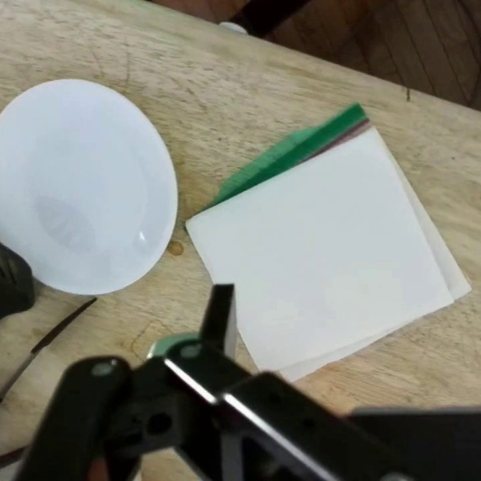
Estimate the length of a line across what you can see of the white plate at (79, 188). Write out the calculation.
Actual size ≈ 17.3 cm
Edges: (5, 107), (154, 264)
Size in pixels = √((154 - 5)² + (264 - 107)²) = 216 px
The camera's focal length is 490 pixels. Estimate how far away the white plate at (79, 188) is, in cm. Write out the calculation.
Depth = focal length × actual size / size in pixels = 490 × 17.3 / 216 = 39.2 cm
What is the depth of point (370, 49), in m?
1.217
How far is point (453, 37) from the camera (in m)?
1.175
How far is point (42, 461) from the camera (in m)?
0.082
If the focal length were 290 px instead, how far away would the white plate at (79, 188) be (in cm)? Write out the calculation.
Depth = focal length × actual size / size in pixels = 290 × 17.3 / 216 = 23.2 cm
